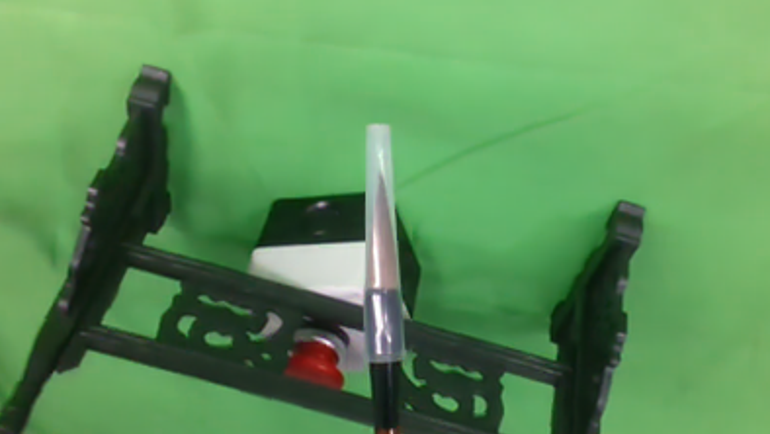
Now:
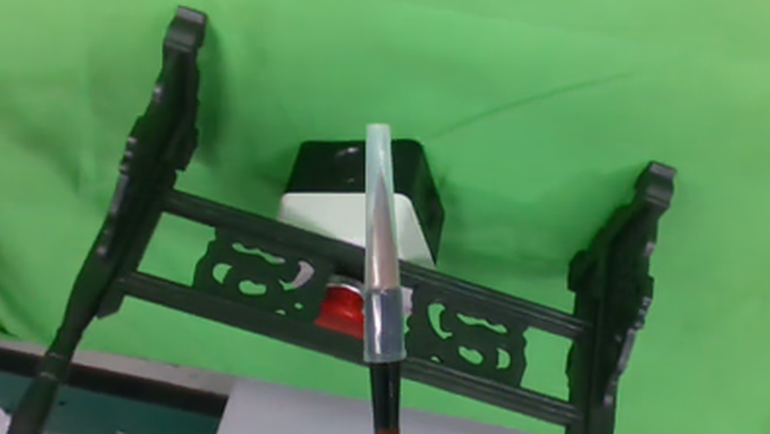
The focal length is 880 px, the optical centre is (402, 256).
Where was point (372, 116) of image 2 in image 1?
[339, 167]
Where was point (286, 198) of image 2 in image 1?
[255, 253]
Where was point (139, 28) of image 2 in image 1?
[106, 91]
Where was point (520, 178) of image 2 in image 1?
[492, 227]
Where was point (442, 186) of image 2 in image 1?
[416, 240]
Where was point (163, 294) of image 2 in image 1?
[126, 347]
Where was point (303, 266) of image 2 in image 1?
[271, 317]
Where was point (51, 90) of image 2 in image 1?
[26, 161]
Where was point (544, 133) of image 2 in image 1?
[511, 178]
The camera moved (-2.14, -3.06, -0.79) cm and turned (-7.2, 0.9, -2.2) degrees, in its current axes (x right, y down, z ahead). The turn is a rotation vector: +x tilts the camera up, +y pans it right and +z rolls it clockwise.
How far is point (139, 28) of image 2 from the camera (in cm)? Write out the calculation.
Same point in image 1: (106, 91)
Lens distortion: small
Corrected for the turn = (106, 91) rotated by (7.2, -0.9, 2.2) degrees = (89, -40)
Parallax in y = -40 - 28 = -68 px
Pixels from centre = -40 - 256 = -296 px
Depth = (focal length * move down - pixels from centre * move ahead) / parallax = (880 * (-3.06) - (-296) * (-0.79)) / (-68) = (-2692.8 - 233.84) / (-68) = -2926.64 / (-68) = 43.0 cm
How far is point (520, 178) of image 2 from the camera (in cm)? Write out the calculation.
Same point in image 1: (492, 227)
Lens distortion: small
Corrected for the turn = (492, 227) rotated by (7.2, -0.9, 2.2) degrees = (482, 119)
Parallax in y = 119 - 178 = -59 px
Pixels from centre = 119 - 256 = -137 px
Depth = (focal length * move down - pixels from centre * move ahead) / parallax = (880 * (-3.06) - (-137) * (-0.79)) / (-59) = (-2692.8 - 108.23) / (-59) = -2801.03 / (-59) = 47.5 cm
